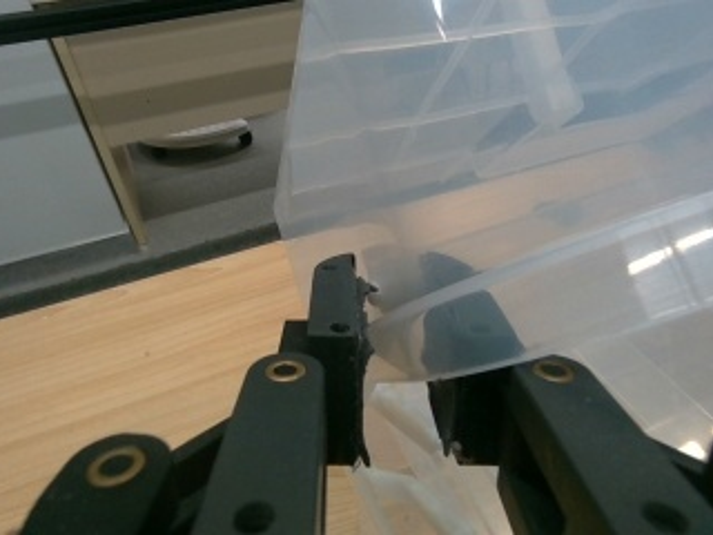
For this image, determine the depth of point x=65, y=239.
A: 33.9 in B: 52.0 in
B: 52.0 in
Give an estimate of the distance between point x=18, y=446 and point x=21, y=324.
A: 4.9 in B: 8.8 in
A: 4.9 in
Is point x=518, y=500 located more distant from the camera compared to point x=181, y=426?
A: No B: Yes
A: No
Can you tell how far point x=288, y=284 is from the camera?
A: 8.6 in B: 16.9 in C: 32.9 in D: 4.4 in
B: 16.9 in
Say how far point x=65, y=239 is from point x=181, y=426.
A: 48.5 in B: 30.3 in
A: 48.5 in
Point x=18, y=446 or point x=21, y=324, which one's closer?
A: point x=18, y=446 B: point x=21, y=324
A: point x=18, y=446
Q: distance between point x=172, y=382 and point x=288, y=284?
A: 2.8 in B: 5.1 in
B: 5.1 in
Let me know the depth of point x=172, y=382.
A: 36.2 in B: 58.7 in C: 13.8 in D: 22.4 in
C: 13.8 in
